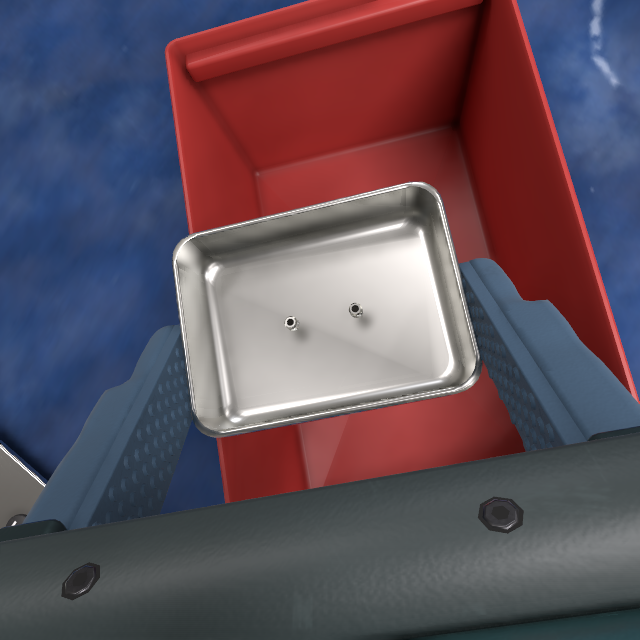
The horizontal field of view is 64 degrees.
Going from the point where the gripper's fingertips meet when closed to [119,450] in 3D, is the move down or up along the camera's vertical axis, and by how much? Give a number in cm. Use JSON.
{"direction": "down", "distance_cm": 2.6}

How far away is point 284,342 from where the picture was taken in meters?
0.161

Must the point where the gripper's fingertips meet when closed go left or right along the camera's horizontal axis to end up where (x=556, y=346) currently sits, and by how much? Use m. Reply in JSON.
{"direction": "right", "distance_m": 0.045}

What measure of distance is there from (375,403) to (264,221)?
61 mm

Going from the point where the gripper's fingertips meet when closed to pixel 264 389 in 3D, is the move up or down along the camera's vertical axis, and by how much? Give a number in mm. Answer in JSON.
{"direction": "down", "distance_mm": 21}

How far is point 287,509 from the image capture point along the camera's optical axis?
2.52 inches

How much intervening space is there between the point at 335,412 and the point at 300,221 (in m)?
0.057

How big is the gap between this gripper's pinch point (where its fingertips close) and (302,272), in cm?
2.1

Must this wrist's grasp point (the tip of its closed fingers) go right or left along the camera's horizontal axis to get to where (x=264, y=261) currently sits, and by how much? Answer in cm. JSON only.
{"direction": "left", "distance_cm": 1.9}

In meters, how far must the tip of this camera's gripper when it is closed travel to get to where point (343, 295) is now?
0.013

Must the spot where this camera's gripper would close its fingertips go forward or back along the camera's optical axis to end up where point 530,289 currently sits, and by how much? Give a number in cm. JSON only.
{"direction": "forward", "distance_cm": 10.1}

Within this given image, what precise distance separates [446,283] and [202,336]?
0.076m

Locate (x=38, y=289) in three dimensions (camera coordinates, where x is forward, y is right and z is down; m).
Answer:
(0.361, -0.199, -0.022)

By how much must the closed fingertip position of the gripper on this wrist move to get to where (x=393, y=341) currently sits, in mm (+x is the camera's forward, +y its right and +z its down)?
(3, 21, 6)

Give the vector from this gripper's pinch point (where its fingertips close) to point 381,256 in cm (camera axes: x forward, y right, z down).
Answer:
(0.8, 1.8, -2.1)

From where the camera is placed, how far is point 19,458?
1.059 feet

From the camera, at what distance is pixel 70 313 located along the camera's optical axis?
0.353 meters

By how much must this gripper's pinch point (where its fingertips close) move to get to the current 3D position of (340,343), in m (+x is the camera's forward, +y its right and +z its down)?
(0.005, 0.005, 0.007)

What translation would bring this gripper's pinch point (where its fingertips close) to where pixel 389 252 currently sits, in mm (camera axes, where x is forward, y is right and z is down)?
(8, 21, -22)

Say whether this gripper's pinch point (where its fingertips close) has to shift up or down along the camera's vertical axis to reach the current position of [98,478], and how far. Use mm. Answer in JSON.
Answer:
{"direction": "down", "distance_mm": 30}
